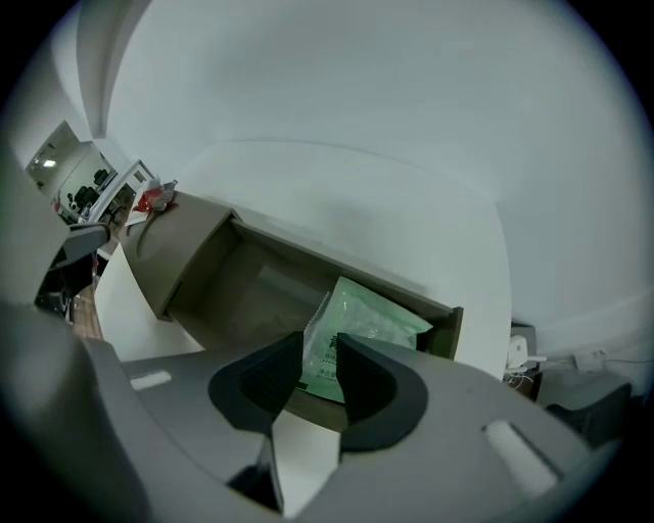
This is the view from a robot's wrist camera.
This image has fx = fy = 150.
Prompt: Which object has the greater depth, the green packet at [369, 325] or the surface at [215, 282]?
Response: The surface at [215, 282].

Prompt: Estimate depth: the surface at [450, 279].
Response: Roughly 15.7 cm.

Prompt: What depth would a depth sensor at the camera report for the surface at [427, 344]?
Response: Roughly 10.7 cm.

